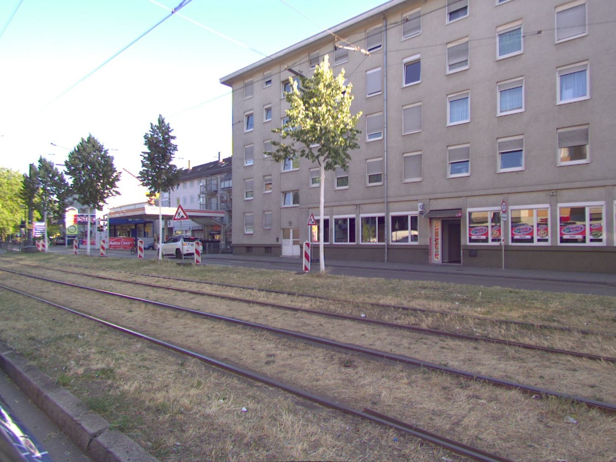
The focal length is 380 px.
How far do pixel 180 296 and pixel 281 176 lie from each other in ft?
65.1

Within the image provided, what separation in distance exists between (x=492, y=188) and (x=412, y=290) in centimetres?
1183

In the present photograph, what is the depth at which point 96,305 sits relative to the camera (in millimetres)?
8334

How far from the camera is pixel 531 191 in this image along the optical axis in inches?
699

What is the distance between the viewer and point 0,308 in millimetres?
7440

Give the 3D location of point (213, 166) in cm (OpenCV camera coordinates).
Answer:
(-1623, -1090, 6645)

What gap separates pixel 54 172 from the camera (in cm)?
3289

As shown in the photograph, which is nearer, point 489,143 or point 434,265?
point 489,143

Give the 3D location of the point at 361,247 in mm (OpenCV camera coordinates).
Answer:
(3338, 977, 23789)

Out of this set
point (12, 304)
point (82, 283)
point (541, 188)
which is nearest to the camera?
point (12, 304)

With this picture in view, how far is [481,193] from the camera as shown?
1912 centimetres

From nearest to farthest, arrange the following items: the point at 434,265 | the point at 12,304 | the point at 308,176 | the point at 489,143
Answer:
the point at 12,304, the point at 489,143, the point at 434,265, the point at 308,176

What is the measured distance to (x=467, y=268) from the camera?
19043mm

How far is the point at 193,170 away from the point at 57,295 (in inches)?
2601

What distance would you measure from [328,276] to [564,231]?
11485 mm

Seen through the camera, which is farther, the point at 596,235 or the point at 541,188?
the point at 541,188

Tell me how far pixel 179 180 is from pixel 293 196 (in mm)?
9732

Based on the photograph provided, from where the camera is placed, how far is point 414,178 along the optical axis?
852 inches

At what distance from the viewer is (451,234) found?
23.2m

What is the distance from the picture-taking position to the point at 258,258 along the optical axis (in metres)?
29.4

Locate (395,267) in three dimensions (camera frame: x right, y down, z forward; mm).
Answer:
(4613, 1849, 20044)

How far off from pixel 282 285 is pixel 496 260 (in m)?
12.3

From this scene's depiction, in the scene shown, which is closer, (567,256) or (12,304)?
(12,304)
